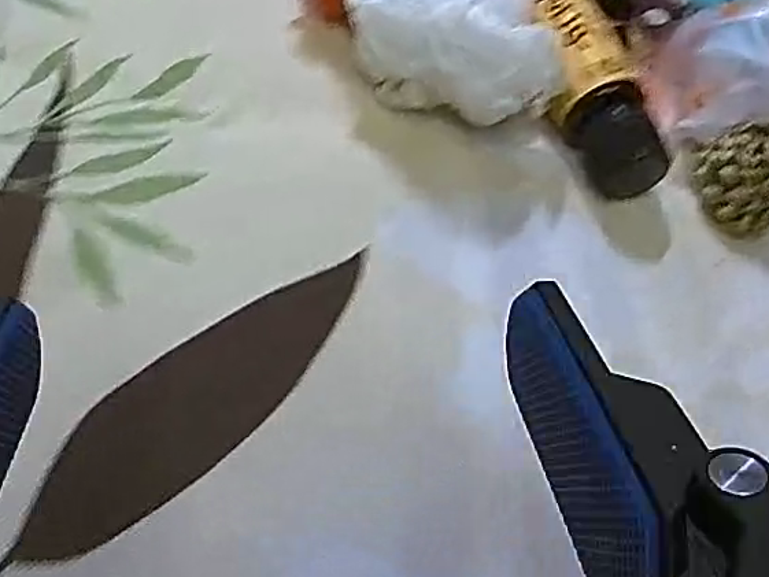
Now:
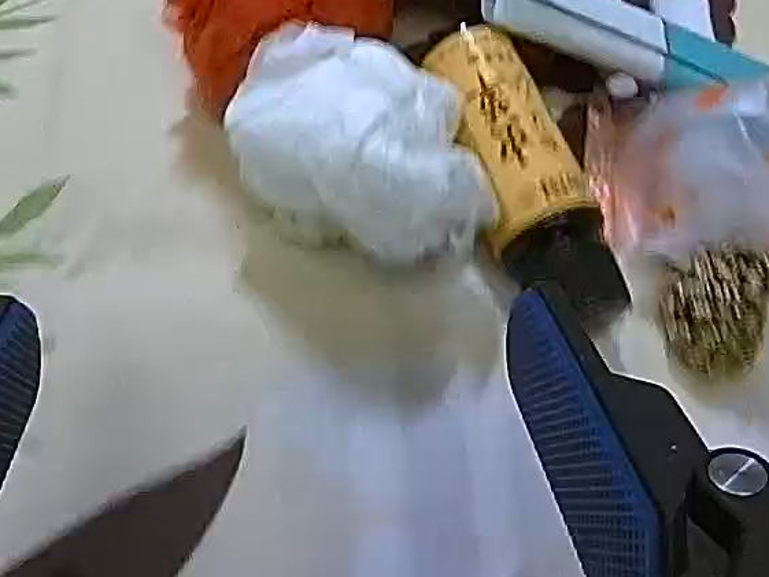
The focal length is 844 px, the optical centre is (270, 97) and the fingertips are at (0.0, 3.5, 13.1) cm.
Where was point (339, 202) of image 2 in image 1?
[446, 58]
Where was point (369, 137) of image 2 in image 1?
[471, 7]
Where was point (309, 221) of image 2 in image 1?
[414, 85]
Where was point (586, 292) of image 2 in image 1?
[636, 150]
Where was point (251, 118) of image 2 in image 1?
out of view
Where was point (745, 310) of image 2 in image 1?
[763, 172]
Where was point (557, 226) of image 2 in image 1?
[613, 94]
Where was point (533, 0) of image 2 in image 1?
out of view
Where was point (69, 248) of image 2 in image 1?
[209, 108]
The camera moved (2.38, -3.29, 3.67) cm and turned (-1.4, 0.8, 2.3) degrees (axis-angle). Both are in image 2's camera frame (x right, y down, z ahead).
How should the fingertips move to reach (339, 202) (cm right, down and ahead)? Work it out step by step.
Match in image 1: (446, 58)
Lens distortion: small
With the camera's turn undone = (446, 58) rotated by (1.4, -0.8, -2.3) degrees = (432, 31)
Disparity in y = 31 - 202 = -171 px
Pixels from centre = 31 - 97 = -66 px
Depth = (focal length * move down - pixels from centre * move ahead) / disparity = (844 * (-3.29) - (-66) * 3.67) / (-171) = (-2776.76 - (-242.22)) / (-171) = -2534.54 / (-171) = 14.8 cm
Right of the camera = (x - centre x) * depth / focal length = (339 - 270) * 14.8 / 844 = 1.2 cm
Down from the camera = (y - centre y) * depth / focal length = (202 - 97) * 14.8 / 844 = 1.8 cm
Offset = (right, down, depth) - fingertips = (1.2, 1.8, 14.8) - (0.0, 3.5, 13.1) = (1.2, -1.7, 1.7) cm
Between the fingers? no
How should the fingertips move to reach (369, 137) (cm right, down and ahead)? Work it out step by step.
Match in image 1: (471, 7)
Lens distortion: small
With the camera's turn undone = (471, 7) rotated by (1.4, -0.8, -2.3) degrees = (455, -21)
Disparity in y = -21 - 137 = -158 px
Pixels from centre = -21 - 97 = -118 px
Depth = (focal length * move down - pixels from centre * move ahead) / disparity = (844 * (-3.29) - (-118) * 3.67) / (-158) = (-2776.76 - (-433.06)) / (-158) = -2343.7 / (-158) = 14.8 cm
Right of the camera = (x - centre x) * depth / focal length = (369 - 270) * 14.8 / 844 = 1.7 cm
Down from the camera = (y - centre y) * depth / focal length = (137 - 97) * 14.8 / 844 = 0.7 cm
Offset = (right, down, depth) - fingertips = (1.7, 0.7, 14.8) - (0.0, 3.5, 13.1) = (1.7, -2.8, 1.7) cm
Between the fingers? no
